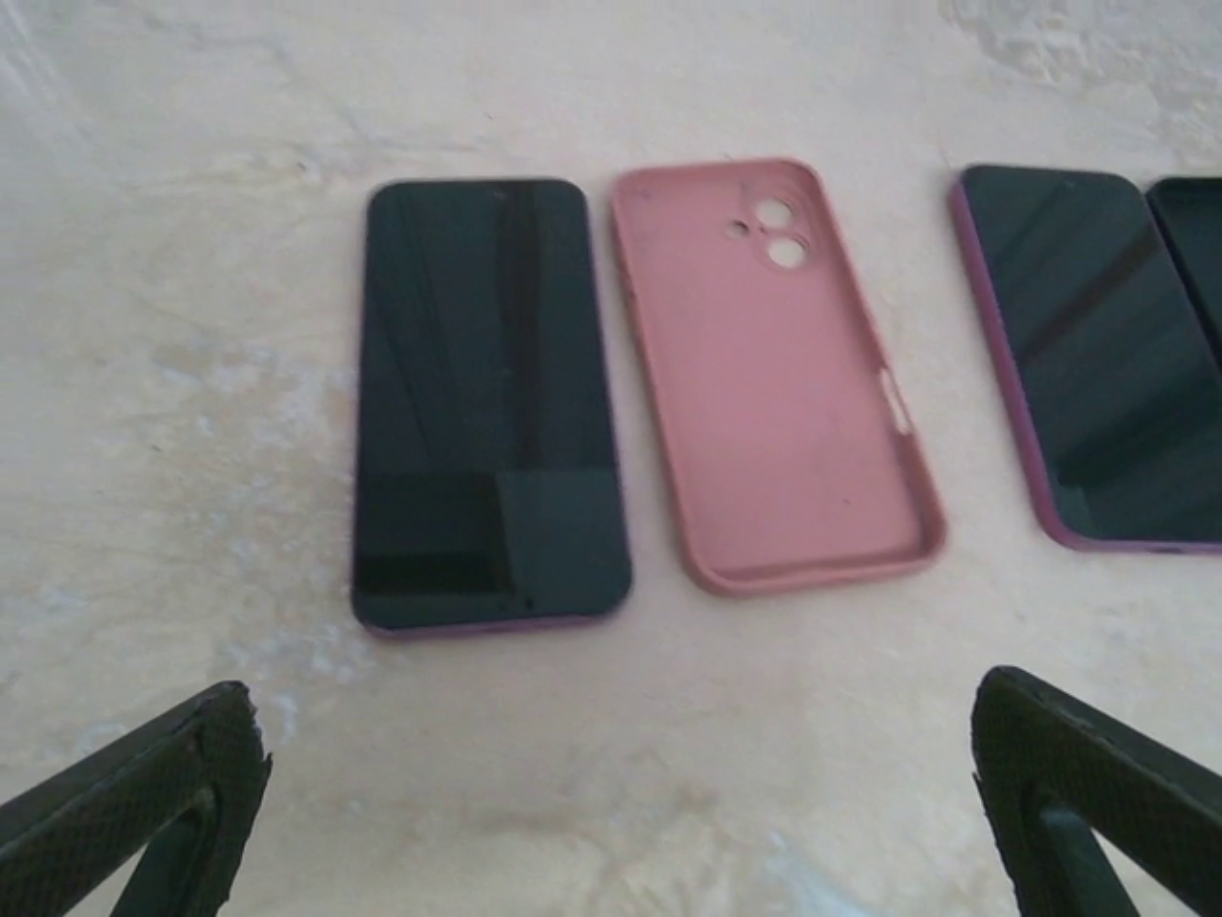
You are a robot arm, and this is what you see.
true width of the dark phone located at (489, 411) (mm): 69
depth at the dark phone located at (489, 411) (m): 0.207
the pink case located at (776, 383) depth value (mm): 225
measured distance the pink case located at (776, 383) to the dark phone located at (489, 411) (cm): 8.6
